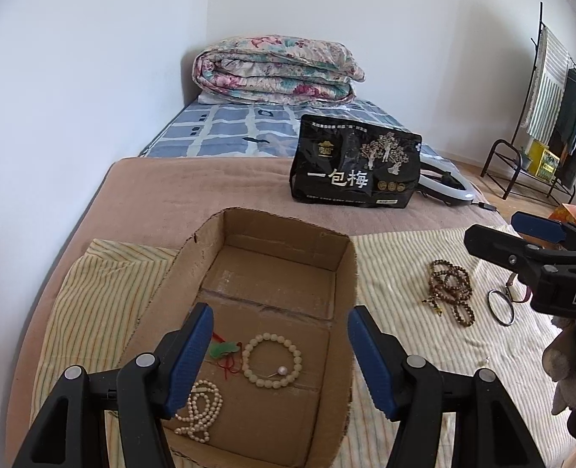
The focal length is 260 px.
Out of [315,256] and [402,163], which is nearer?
[315,256]

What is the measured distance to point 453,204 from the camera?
523 millimetres

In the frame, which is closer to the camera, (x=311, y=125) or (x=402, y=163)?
(x=311, y=125)

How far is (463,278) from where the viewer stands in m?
0.35

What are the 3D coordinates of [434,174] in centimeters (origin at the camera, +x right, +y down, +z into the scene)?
(40.7, -16.8, 63.8)

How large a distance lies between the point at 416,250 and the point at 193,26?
1.27 meters

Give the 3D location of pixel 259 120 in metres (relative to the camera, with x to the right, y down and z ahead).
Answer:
(-0.096, -0.388, 0.833)

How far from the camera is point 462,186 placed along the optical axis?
1.898ft

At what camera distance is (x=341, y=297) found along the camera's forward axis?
277 mm

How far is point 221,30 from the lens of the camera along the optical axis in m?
1.13

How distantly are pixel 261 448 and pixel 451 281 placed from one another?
1.128 ft

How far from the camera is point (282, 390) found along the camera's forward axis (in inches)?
8.33

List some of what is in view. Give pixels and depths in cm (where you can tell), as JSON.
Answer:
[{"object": "striped cloth", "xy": [405, 327], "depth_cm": 28.0}, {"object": "cream bead bracelet", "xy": [272, 359]}]

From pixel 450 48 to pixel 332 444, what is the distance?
6.960ft

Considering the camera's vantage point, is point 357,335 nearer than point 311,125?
Yes

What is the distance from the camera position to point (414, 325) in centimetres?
28.3

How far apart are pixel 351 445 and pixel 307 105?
1.17 meters

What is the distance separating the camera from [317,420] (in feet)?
0.62
